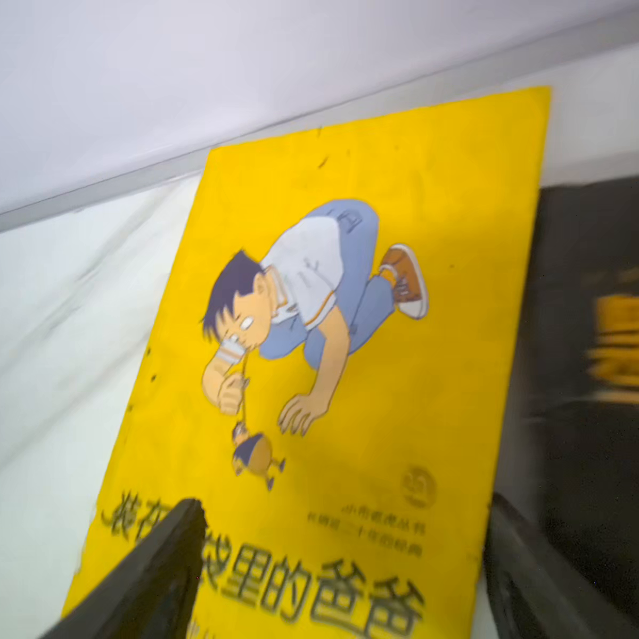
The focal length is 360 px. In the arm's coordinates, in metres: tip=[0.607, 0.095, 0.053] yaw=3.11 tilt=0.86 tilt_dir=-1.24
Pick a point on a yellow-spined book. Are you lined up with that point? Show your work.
Yellow-spined book: pixel (314, 411)
Spot straight below the gripper: (344, 509)
Gap right in the image ≈ -0.010 m
Gap up in the image ≈ 0.026 m
Image right, in the arm's axes = (cos(yaw), sin(yaw)) = (cos(3.11), sin(3.11)) = (-1.000, 0.032)
Image up, in the arm's axes = (-sin(yaw), cos(yaw)) = (-0.032, -1.000)
Move = gap right × image right + gap up × image up = -0.010 × (-1.000, 0.032) + 0.026 × (-0.032, -1.000) = (0.009, -0.026) m
New position = tip + move = (0.607, 0.095) + (0.009, -0.026) = (0.616, 0.069) m
Length of the move = √(0.009² + (-0.026)²) = 0.028 m
Lined up (within 0.02 m)? 0.028 ≥ 0.02, so no
